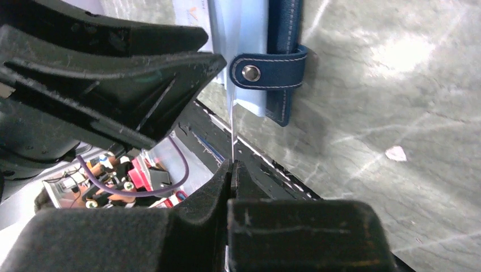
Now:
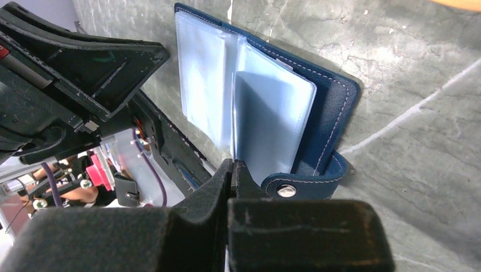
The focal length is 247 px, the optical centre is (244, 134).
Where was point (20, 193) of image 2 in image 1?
[73, 190]
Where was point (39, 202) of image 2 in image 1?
[91, 203]
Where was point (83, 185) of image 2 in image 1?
[127, 187]
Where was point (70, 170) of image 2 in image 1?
[114, 173]
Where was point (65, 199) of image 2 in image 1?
[109, 199]
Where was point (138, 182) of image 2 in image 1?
[170, 172]
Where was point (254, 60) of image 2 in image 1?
out of view
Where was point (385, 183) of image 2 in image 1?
[340, 53]
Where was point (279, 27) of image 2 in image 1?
out of view
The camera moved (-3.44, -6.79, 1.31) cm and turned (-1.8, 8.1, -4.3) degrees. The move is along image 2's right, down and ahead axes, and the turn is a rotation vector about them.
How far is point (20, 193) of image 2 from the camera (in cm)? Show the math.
Match in image 1: (73, 190)
Lens distortion: small
With the camera's turn undone = (73, 190) rotated by (1.8, -8.1, 4.3) degrees = (13, 172)
Shift in y = 172 - 193 = -21 px
Pixels from centre = 172 - 134 = 38 px
Depth = (focal length · move down - pixels from centre · move ahead) / shift = (247 · (-6.79) - 38 · 1.31) / (-21) = (-1677.13 - 49.78) / (-21) = -1726.91 / (-21) = 82.2 cm
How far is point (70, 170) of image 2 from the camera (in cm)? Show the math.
Match in image 1: (114, 173)
Lens distortion: small
With the camera's turn undone = (114, 173) rotated by (1.8, -8.1, 4.3) degrees = (64, 156)
Shift in y = 156 - 170 = -14 px
Pixels from centre = 156 - 134 = 22 px
Depth = (focal length · move down - pixels from centre · move ahead) / shift = (247 · (-6.79) - 22 · 1.31) / (-14) = (-1677.13 - 28.82) / (-14) = -1705.95 / (-14) = 121.9 cm
